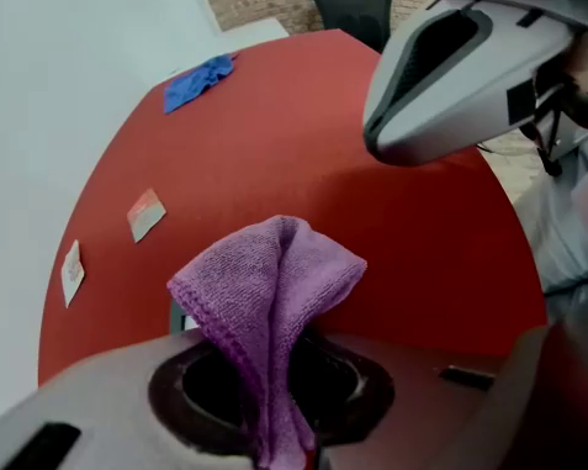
<question>Compute the depth of pixel (185, 130) in camera coordinates. [centimetres]</question>
<answer>28.8 cm</answer>
<question>Tell me if pixel (186, 79) is farther away than pixel (242, 315). Answer yes or no.</question>
<answer>yes</answer>
<question>Compare the depth of pixel (269, 110) and pixel (142, 252). Which is farther?</question>
<answer>pixel (269, 110)</answer>
<question>Range to pixel (308, 57) (centimetres)?</question>
<answer>33.9 cm</answer>
